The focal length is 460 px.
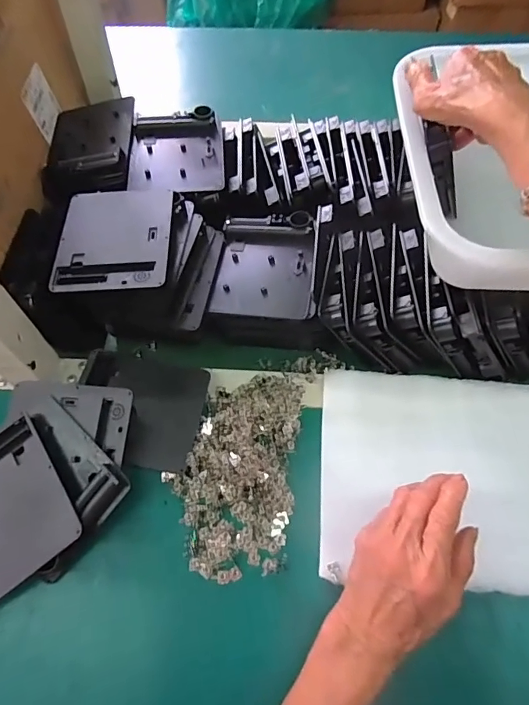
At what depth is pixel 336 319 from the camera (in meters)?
0.457

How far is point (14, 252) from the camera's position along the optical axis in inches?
18.53

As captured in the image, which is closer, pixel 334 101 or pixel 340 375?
pixel 340 375

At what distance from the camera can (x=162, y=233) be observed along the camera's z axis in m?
0.453

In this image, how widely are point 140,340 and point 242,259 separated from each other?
6.03 inches

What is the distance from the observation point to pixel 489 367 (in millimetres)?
495

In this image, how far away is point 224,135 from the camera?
56.3 cm

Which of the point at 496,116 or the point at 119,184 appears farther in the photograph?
the point at 119,184

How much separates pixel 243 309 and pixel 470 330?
22.1cm

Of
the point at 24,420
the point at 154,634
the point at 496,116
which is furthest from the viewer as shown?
the point at 24,420

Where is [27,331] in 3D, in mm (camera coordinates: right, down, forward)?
(-228, -21, 425)

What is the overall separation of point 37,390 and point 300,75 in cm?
72.7

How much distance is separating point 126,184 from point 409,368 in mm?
380

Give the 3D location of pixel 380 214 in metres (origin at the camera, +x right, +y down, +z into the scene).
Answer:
(0.129, -0.155, 0.509)

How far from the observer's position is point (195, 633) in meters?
0.391

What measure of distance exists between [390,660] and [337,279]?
0.321m

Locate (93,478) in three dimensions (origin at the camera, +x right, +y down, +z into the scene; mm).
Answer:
(-153, 112, 409)

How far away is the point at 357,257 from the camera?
1.605 ft

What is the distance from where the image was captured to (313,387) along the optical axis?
0.499m

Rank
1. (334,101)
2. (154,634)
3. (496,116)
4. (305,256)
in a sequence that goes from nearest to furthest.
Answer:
(496,116), (154,634), (305,256), (334,101)

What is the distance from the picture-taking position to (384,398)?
50.7cm

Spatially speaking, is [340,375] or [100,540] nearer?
[100,540]

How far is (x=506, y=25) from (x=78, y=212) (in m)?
1.778
